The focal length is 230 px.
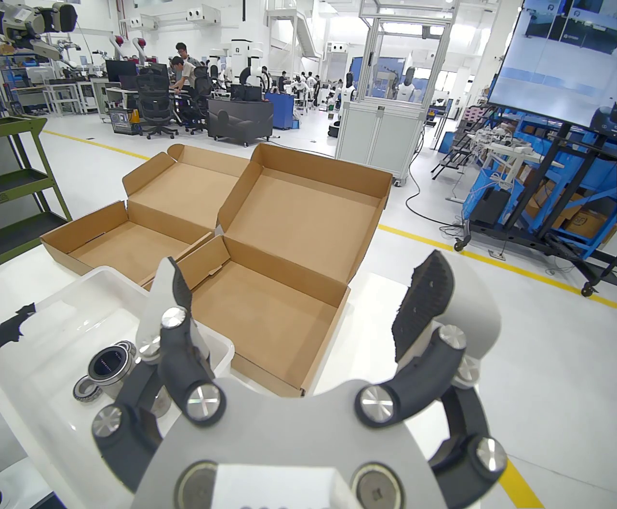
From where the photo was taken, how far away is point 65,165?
2.32 meters

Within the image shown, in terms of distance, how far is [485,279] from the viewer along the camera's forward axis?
1.52 m

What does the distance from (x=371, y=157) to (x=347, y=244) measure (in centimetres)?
276.5

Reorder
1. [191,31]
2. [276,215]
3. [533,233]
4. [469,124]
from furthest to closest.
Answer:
[191,31]
[469,124]
[533,233]
[276,215]

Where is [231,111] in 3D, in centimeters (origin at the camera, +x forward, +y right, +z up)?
(320.7, -98.2, 190.8)

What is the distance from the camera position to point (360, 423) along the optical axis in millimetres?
55

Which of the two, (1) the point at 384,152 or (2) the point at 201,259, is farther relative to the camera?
(1) the point at 384,152

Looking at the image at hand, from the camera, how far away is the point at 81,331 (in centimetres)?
38.4

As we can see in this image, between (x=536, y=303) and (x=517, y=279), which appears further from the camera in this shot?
(x=517, y=279)

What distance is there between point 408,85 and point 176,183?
333.2 cm

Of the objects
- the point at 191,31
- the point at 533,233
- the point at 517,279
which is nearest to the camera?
the point at 517,279

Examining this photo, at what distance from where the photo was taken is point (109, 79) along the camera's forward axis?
3.27m

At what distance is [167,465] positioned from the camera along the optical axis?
0.05 m

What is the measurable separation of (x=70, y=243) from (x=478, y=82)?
5.85 metres

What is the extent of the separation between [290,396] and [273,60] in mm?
6359

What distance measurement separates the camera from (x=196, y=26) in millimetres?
4949

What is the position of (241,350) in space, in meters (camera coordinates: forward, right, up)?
(0.394, -0.103, -0.179)

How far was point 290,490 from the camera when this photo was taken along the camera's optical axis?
0.04m

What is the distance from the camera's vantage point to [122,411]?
65mm

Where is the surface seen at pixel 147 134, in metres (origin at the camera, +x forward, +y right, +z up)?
(3.369, -2.306, 1.673)

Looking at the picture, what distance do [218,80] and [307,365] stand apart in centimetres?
416.0

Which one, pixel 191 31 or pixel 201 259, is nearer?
pixel 201 259

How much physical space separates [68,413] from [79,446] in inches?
2.04
